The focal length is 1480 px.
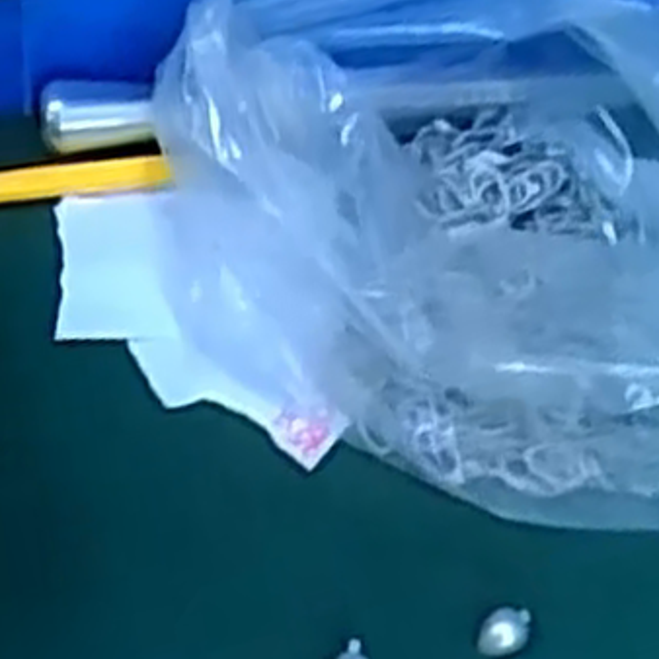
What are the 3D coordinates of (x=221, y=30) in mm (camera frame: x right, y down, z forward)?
(-27, -76, 368)

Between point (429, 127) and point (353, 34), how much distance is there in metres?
0.044

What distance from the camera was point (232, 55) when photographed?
1.201 ft

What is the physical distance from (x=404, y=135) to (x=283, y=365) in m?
0.083

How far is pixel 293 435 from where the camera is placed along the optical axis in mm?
380

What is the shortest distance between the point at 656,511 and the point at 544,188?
88mm

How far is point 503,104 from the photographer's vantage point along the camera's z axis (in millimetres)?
436

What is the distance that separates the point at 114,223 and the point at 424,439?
10.5cm

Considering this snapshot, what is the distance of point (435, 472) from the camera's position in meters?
0.377

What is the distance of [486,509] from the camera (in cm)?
37.5

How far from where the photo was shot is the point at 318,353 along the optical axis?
0.387 meters

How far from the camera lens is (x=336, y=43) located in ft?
1.300

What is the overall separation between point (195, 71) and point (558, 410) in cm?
12.6

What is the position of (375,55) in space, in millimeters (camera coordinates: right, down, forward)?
(13, -76, 403)

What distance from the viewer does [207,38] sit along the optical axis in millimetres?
365

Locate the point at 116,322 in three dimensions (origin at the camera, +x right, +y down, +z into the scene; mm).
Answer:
(-56, -2, 390)

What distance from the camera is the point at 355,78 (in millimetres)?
411

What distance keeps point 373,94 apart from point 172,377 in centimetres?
10.0
